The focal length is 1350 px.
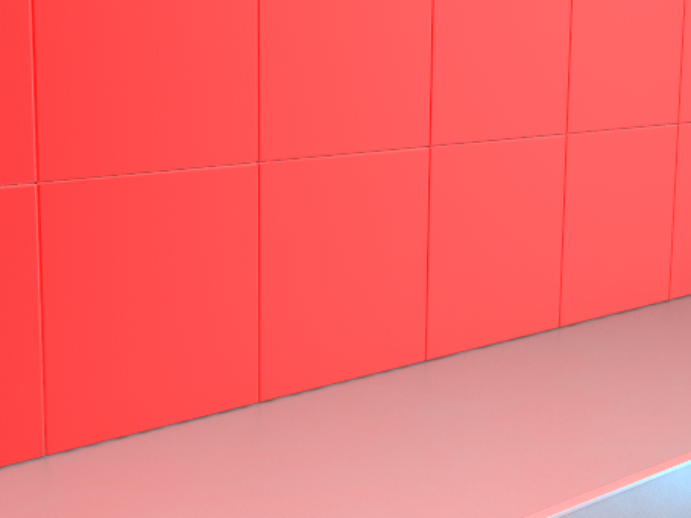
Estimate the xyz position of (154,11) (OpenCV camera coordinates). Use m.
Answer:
(-0.35, -0.46, 2.48)

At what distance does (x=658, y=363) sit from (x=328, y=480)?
3.61 ft

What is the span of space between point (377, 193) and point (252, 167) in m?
0.36

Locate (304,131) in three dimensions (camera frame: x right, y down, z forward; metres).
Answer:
(-0.08, -0.26, 2.77)

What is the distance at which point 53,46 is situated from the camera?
2.34 m

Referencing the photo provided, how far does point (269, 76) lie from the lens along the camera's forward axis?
8.81 ft

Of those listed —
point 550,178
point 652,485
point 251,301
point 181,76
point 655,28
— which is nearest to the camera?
point 652,485

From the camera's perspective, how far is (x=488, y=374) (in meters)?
3.02

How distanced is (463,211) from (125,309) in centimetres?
95

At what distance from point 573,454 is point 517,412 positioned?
27 centimetres

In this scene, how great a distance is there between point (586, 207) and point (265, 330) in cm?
109

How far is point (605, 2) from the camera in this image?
3403 mm

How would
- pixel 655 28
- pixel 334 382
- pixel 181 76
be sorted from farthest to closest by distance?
1. pixel 655 28
2. pixel 334 382
3. pixel 181 76

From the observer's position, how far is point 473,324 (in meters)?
3.22

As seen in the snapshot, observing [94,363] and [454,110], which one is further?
[454,110]

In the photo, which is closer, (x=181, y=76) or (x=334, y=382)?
(x=181, y=76)

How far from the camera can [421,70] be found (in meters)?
2.98

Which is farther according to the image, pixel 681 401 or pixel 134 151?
pixel 681 401

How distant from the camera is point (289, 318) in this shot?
281 cm

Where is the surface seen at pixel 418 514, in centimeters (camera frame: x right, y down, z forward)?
(12, 41, 219)

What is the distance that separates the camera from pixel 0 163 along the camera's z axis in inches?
90.8

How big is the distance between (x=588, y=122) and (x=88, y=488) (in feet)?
5.62

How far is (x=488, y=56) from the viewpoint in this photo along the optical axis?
10.3ft
